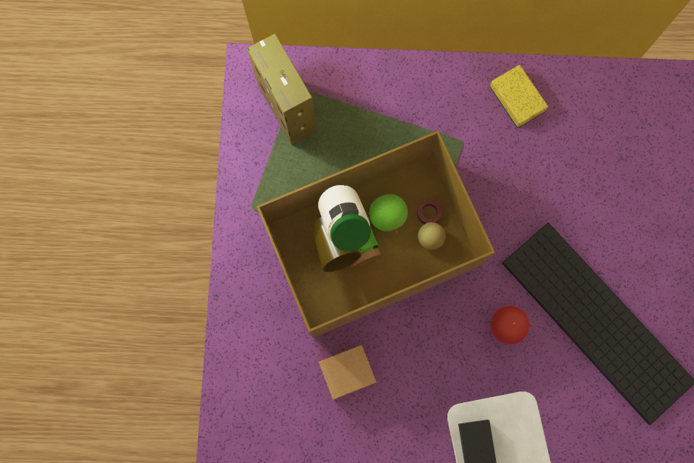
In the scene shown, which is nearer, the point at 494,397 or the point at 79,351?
the point at 494,397

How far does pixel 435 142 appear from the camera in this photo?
66.09 inches

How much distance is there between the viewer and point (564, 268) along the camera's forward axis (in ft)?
5.704

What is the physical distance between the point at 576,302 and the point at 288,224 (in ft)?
2.024

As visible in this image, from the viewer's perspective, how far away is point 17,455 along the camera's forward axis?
258.8 centimetres

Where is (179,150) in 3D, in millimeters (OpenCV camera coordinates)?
(-549, -267, 2767)

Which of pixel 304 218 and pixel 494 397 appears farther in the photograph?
pixel 304 218

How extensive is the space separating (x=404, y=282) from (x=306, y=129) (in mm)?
378

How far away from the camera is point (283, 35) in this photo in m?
2.312

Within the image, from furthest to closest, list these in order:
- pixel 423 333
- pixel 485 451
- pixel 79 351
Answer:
pixel 79 351 > pixel 423 333 > pixel 485 451

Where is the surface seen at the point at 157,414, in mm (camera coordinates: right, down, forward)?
(-585, 564, 2608)

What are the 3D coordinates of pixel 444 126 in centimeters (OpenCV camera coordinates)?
(20.9, -22.6, 181.6)

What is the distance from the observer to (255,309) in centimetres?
174.5

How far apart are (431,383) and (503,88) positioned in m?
0.638

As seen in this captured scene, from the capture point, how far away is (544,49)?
2.333 meters

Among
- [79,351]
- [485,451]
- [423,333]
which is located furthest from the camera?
[79,351]

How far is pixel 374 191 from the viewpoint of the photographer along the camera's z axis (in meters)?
1.784

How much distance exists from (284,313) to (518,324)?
0.475 m

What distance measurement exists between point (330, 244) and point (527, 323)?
42.4 centimetres

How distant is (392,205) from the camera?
1698mm

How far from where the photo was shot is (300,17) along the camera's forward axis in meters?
2.200

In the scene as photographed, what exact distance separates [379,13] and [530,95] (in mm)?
547
